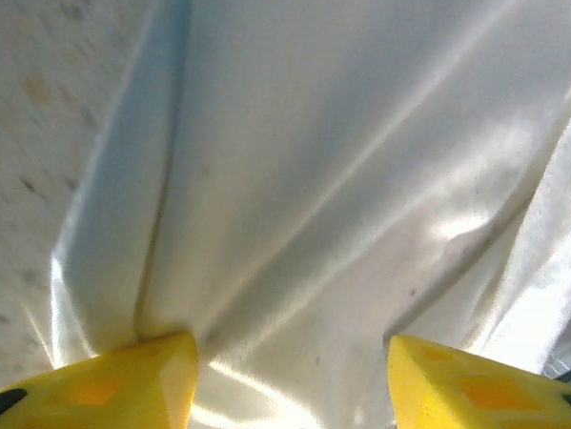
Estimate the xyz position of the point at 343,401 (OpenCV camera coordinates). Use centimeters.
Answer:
(2.2, 7.0, 13.8)

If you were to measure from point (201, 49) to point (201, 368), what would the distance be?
7.7 centimetres

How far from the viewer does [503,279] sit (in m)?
0.162

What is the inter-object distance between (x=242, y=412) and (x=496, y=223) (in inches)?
4.51

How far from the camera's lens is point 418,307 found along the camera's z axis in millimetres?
143

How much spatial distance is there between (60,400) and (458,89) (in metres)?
0.111

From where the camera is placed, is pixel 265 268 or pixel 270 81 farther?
pixel 265 268

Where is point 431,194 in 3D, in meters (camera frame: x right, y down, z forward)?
(0.045, -0.006, 0.113)

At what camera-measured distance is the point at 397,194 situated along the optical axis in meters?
0.105

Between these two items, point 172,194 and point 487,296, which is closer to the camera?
point 172,194

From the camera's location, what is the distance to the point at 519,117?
116mm

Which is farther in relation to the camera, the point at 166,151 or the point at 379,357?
the point at 379,357

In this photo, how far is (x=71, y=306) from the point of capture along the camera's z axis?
0.246ft

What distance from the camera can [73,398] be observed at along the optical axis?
0.064 meters

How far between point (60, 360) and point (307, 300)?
62 mm

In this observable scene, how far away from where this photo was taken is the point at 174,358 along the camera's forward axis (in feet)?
0.258

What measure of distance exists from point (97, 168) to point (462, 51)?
0.086 meters

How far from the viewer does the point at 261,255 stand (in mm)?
92

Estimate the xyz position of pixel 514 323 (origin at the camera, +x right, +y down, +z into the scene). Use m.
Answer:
(0.116, 0.055, 0.186)

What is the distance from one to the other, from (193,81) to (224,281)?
0.047 m

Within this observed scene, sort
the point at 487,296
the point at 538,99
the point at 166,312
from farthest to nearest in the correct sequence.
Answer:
the point at 487,296
the point at 538,99
the point at 166,312

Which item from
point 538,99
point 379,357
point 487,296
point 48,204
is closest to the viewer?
point 48,204

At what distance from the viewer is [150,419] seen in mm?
66
